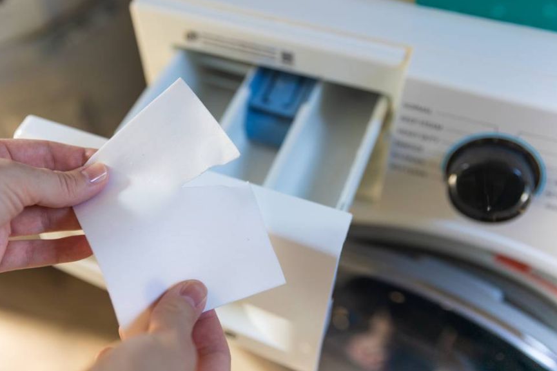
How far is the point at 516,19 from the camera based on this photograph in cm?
48

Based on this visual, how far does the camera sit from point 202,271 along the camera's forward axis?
383 millimetres

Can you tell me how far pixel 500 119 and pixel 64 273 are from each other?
497 millimetres

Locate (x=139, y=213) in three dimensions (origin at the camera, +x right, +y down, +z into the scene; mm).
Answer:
(-92, 19, 379)

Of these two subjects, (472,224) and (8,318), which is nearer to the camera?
(472,224)

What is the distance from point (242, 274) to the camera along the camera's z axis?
385mm

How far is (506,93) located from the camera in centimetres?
42

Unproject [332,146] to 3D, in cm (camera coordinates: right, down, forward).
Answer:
(5, -4, 54)

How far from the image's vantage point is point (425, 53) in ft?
1.50

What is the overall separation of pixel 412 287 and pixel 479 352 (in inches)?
3.6

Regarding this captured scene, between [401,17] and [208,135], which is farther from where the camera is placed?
[401,17]

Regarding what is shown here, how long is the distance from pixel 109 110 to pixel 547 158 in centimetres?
53

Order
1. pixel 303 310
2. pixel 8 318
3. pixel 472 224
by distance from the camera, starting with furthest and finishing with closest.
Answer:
1. pixel 8 318
2. pixel 472 224
3. pixel 303 310

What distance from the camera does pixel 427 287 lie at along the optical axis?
578 mm

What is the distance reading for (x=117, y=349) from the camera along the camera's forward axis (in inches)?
12.9

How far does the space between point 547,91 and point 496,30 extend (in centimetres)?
8

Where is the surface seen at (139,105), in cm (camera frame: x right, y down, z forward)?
(-12, -7, 50)

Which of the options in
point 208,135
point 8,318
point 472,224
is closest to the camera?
point 208,135

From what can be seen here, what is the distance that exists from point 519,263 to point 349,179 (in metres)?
0.22

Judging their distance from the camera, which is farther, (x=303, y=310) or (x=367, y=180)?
(x=367, y=180)

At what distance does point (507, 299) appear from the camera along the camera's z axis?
0.57 meters

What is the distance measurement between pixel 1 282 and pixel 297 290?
1.32 ft

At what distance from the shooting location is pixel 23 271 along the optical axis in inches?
25.9
